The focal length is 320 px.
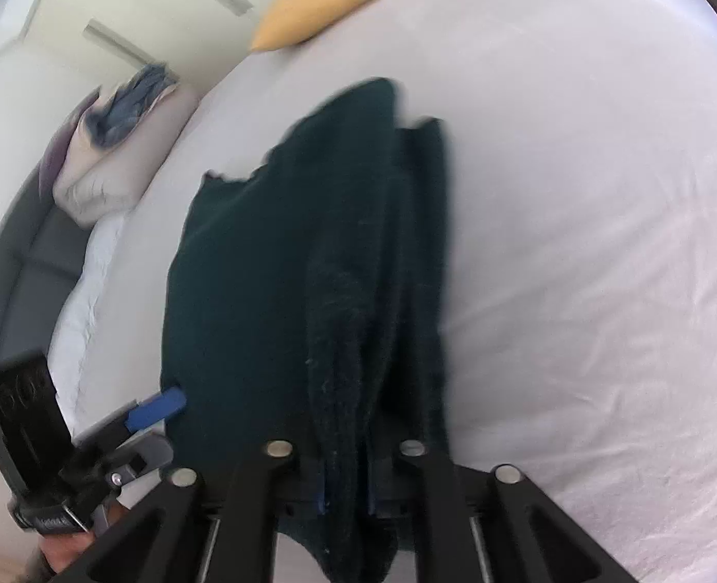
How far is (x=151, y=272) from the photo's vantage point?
510 mm

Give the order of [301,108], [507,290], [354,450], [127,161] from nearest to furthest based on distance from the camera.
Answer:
[354,450]
[507,290]
[301,108]
[127,161]

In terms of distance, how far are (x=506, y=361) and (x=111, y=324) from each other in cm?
82.1

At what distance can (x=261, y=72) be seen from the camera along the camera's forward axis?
637 mm

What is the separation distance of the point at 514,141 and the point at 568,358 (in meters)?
0.115

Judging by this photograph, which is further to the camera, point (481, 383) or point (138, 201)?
point (138, 201)

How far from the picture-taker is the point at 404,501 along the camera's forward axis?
6.5 cm

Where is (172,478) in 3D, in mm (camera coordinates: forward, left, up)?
(58, 45, -45)

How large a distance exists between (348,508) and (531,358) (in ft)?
0.275

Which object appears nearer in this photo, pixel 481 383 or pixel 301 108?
pixel 481 383

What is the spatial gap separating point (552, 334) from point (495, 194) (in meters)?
0.074

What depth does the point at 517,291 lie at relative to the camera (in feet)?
0.391

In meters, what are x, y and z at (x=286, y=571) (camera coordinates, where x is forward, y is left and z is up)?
(0.116, 0.036, -0.146)

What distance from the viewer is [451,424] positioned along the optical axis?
0.115 m

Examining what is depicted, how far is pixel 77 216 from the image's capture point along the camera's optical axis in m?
1.094

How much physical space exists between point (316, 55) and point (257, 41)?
0.145 metres

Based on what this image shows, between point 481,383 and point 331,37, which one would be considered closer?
point 481,383

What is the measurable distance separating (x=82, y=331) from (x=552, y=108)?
4.415 feet

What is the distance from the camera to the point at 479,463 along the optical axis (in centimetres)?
10.2

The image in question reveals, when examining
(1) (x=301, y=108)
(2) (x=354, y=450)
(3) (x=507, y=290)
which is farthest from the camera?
(1) (x=301, y=108)

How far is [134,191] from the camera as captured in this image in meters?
0.965

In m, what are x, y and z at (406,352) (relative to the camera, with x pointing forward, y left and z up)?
(0.120, -0.019, -0.023)

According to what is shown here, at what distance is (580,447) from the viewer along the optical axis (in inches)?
3.21
